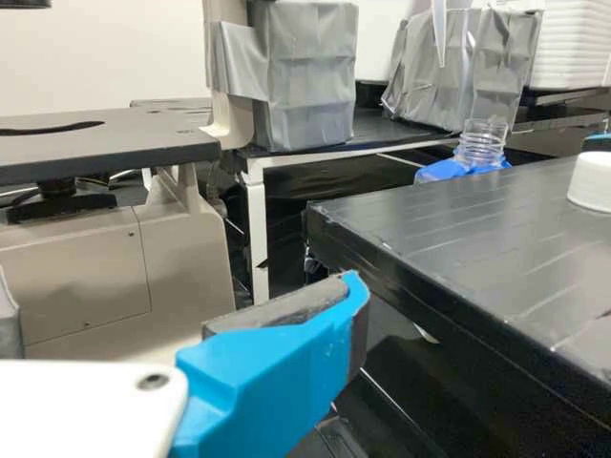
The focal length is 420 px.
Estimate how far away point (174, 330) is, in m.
0.331
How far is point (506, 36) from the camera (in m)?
0.395
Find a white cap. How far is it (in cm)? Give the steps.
Location: (590, 181)
Opposite edges: (589, 152), (589, 208)
Span in pixels = 208 - 152 = 56 px
Real span: about 3.1 cm
Depth = focal length * real span / span in pixels = 420 * 3.1 / 56 = 23.2 cm
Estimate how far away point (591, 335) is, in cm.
12.6
